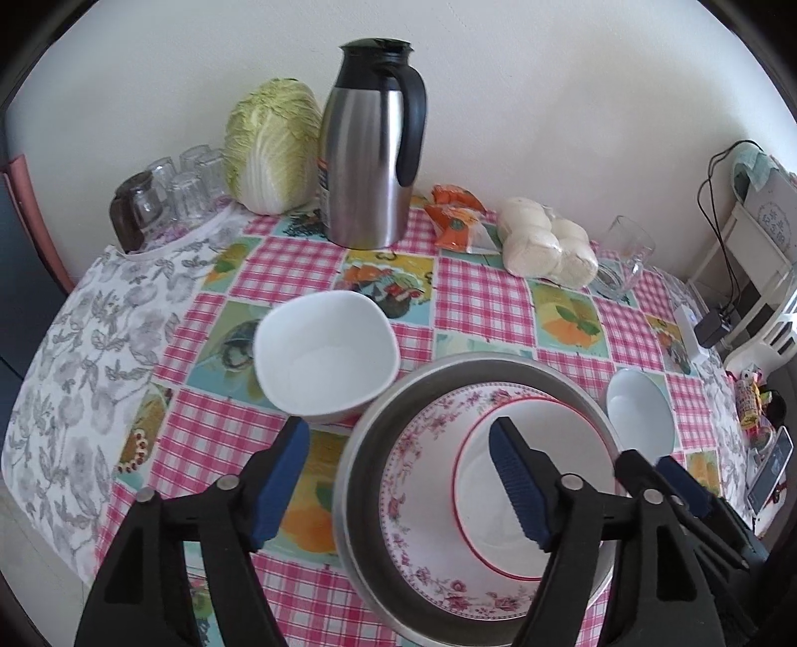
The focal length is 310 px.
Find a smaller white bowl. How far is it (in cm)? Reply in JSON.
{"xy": [325, 349], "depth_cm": 29.4}
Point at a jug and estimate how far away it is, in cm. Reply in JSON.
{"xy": [374, 113], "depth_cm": 25.6}
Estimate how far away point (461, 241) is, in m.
0.381
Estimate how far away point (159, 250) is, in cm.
35.1
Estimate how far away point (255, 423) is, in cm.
24.4
